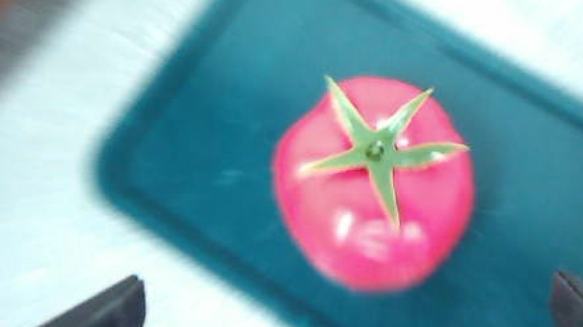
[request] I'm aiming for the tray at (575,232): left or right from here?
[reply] right
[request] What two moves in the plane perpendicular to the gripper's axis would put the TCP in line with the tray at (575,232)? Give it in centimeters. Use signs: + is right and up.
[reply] (10.3, -6.1)
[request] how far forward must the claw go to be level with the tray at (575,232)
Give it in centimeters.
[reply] 13.5
